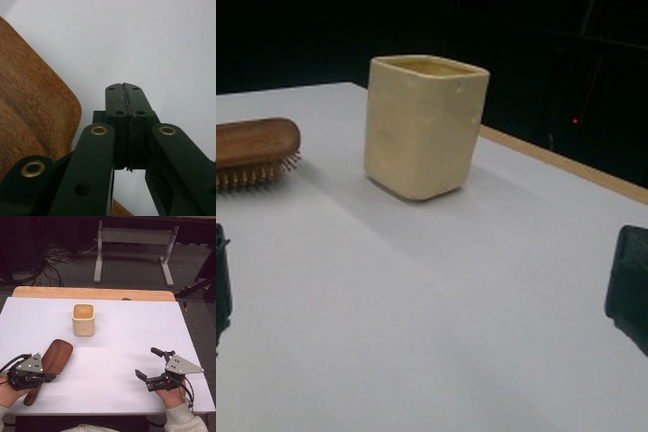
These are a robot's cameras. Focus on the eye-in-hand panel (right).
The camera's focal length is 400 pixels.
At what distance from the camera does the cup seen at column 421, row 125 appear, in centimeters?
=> 31.1 cm
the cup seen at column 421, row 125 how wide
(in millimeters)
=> 97 mm
